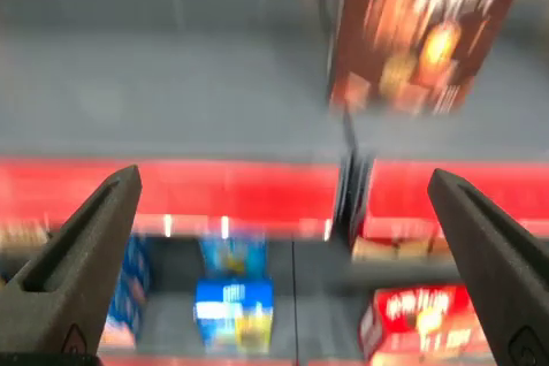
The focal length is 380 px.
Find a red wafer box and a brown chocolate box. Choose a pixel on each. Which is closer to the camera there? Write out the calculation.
Red wafer box: pixel (419, 323), depth ≈ 47.4 cm
Brown chocolate box: pixel (419, 29), depth ≈ 22.3 cm
Comparison: 22.3 < 47.4
Closer to the camera: brown chocolate box
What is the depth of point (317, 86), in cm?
27.7
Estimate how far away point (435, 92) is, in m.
0.253
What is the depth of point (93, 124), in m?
0.248
